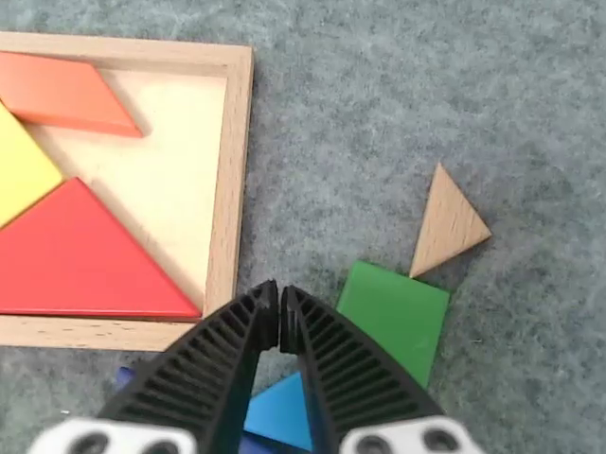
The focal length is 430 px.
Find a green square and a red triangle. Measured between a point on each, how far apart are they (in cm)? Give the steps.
Green square: at (399, 309), depth ≈ 14.8 cm
Red triangle: at (70, 260), depth ≈ 14.8 cm
Gap across the image ≈ 11.4 cm
Depth gap = 14.8 − 14.8 = 0.0 cm
Straight-line distance = √(gap across the image² + depth gap²) = √(11.4² + 0.0²) = 11.4 cm
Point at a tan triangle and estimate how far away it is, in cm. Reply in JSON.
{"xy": [453, 227], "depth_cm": 15.9}
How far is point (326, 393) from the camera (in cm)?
8.7
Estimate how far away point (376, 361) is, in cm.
9.5
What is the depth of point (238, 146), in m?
0.165
